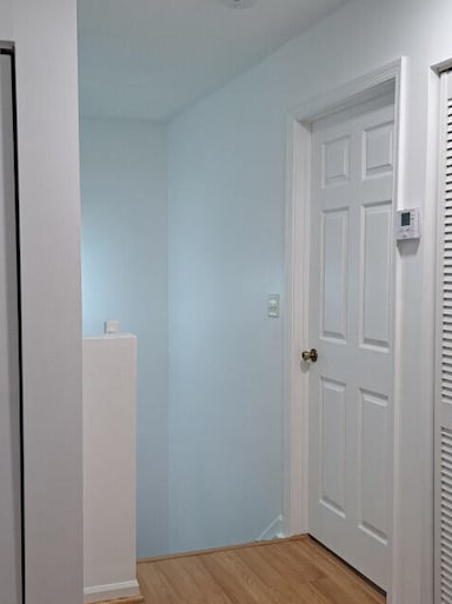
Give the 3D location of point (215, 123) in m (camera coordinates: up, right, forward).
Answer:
(1.11, -0.06, 4.38)

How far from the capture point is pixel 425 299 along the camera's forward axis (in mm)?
2517

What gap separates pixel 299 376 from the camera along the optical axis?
3.45 m

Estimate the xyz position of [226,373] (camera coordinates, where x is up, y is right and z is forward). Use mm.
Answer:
(-442, 2, 4303)

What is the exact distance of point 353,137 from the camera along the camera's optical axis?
306 cm

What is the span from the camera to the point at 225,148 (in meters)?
4.25

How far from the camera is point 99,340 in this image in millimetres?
2714

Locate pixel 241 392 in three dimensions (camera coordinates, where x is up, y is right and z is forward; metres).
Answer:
(-0.53, 0.09, 4.07)

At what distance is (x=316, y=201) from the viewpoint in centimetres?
336

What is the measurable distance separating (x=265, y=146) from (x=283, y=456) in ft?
5.26

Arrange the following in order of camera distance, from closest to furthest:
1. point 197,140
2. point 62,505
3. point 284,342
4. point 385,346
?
point 62,505
point 385,346
point 284,342
point 197,140

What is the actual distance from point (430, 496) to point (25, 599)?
1427 millimetres

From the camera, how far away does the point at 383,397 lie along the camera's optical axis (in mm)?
2878

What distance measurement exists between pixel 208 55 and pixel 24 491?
243 cm

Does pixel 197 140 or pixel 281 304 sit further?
pixel 197 140

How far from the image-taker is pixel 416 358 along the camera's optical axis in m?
2.56

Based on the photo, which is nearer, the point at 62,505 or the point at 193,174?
the point at 62,505

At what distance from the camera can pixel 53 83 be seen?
2165mm

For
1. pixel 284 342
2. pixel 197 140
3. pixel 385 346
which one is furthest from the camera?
pixel 197 140

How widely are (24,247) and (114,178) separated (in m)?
3.14

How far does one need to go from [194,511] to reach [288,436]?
1614mm

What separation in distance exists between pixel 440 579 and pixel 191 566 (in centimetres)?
113
